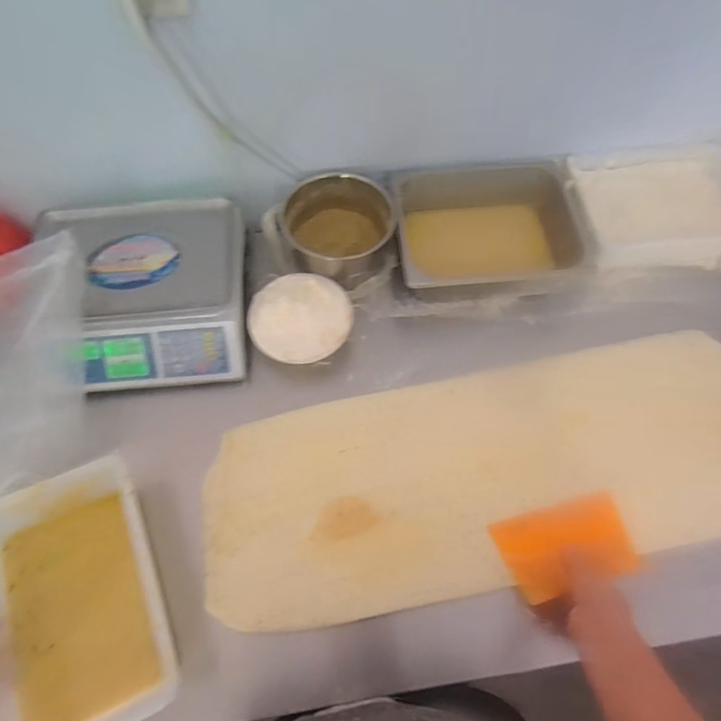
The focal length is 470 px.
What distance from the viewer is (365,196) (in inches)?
33.88

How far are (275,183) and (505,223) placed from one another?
0.46m

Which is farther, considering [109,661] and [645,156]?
[645,156]

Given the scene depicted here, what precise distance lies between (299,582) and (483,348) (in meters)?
0.49

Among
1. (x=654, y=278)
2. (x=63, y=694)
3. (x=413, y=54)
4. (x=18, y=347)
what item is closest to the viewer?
(x=63, y=694)

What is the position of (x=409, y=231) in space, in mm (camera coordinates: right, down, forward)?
(98, -256, 937)

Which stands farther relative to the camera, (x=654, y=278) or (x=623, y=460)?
(x=654, y=278)

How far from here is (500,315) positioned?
0.89 metres

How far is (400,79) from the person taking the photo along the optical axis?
1.04m

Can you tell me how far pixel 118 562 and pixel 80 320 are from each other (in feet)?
1.22

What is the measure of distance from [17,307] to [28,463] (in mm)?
235

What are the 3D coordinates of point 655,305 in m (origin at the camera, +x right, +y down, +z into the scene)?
(0.569, -0.105, 0.907)

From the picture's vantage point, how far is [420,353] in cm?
86.5

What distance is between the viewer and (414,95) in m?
1.07

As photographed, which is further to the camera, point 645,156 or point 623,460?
point 645,156

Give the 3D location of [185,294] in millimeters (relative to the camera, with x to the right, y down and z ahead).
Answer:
(-293, -111, 789)

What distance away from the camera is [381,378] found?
850 millimetres

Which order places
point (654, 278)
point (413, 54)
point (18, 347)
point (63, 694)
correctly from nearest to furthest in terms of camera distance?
1. point (63, 694)
2. point (18, 347)
3. point (654, 278)
4. point (413, 54)

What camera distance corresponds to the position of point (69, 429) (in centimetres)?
73.9

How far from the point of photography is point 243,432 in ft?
2.51

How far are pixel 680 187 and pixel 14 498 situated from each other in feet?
4.12

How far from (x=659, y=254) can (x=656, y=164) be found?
6.99 inches

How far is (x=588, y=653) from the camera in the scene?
50.1 centimetres
